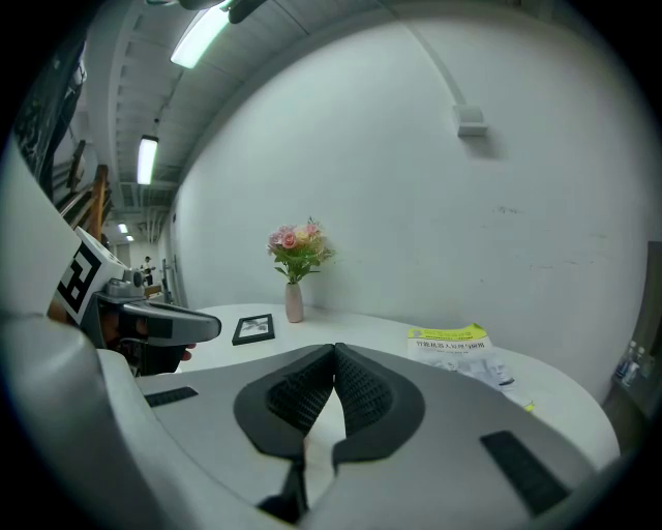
**Of the two, pixel <245, 193> and pixel <382, 313>, which one is farther back?**
pixel <245, 193>

**Of the two, pixel <242, 360> and pixel <383, 126>, which one is farther back?**
pixel <383, 126>

**Of the two, pixel <243, 208> and pixel <202, 360>, which one is farther back?**
pixel <243, 208>

**Give me the depth of pixel <432, 261>. [cm] No need to be exact. Number only.**
41

